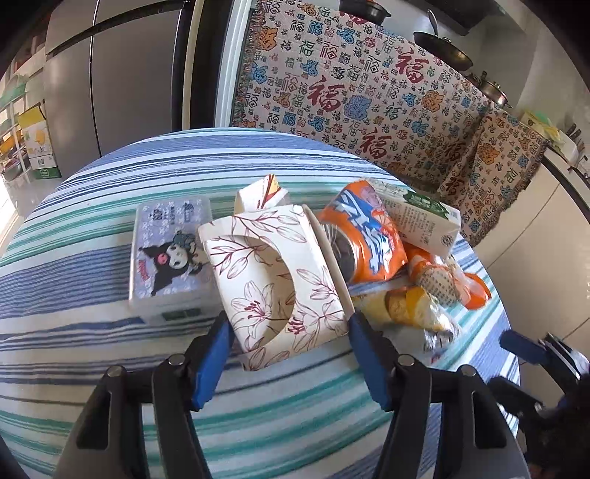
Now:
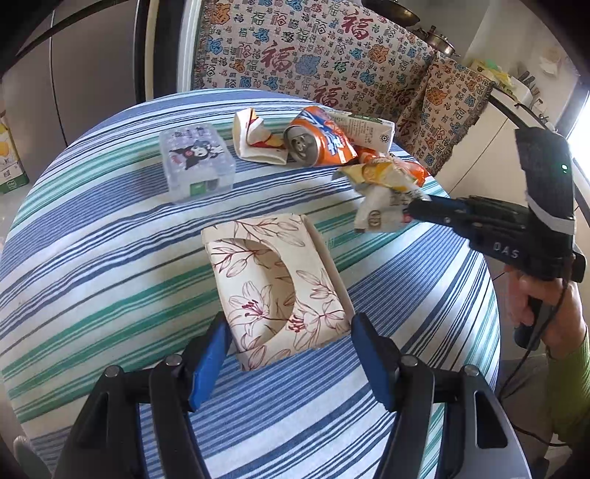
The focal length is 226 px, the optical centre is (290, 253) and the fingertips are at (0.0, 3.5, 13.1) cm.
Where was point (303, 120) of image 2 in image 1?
[341, 214]
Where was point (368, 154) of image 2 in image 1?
[421, 260]
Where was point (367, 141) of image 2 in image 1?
[423, 241]
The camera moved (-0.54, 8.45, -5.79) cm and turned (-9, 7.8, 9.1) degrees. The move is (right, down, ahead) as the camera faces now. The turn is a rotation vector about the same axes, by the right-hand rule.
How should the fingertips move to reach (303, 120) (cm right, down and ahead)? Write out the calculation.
Match in image 1: (341, 214)
Lens distortion: too large to triangulate
Depth by eye ≈ 20.6 cm
Right of the camera ≈ 1.4 cm
Down from the camera ≈ -14.0 cm
Offset = (right, down, depth) − fingertips = (1.4, -14.0, 20.6) − (0.0, 3.5, 13.1) = (1.4, -17.5, 7.5) cm
Would closing now pinch that exact spot? no
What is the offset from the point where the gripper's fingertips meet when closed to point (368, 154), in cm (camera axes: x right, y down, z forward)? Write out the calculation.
Match in image 1: (421, 260)
Lens distortion: too large to triangulate
Depth by eye ≈ 25.4 cm
Right of the camera ≈ 9.9 cm
Down from the camera ≈ -12.5 cm
Offset = (right, down, depth) − fingertips = (9.9, -12.5, 25.4) − (0.0, 3.5, 13.1) = (9.9, -16.0, 12.3) cm
Would closing now pinch that exact spot? no
